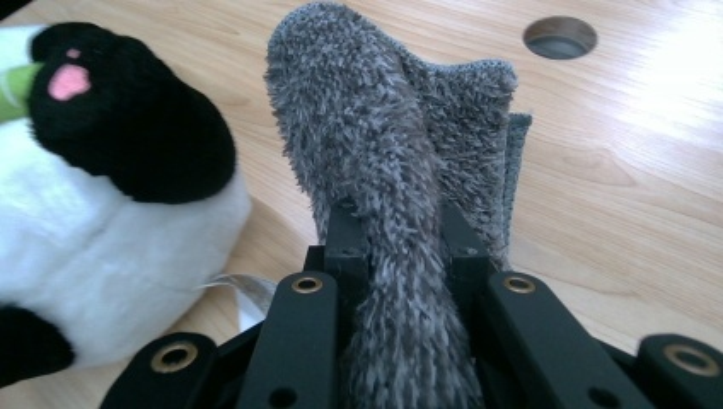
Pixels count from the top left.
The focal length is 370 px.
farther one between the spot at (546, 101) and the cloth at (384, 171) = the spot at (546, 101)
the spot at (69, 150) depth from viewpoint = 118 mm
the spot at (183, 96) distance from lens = 137 mm
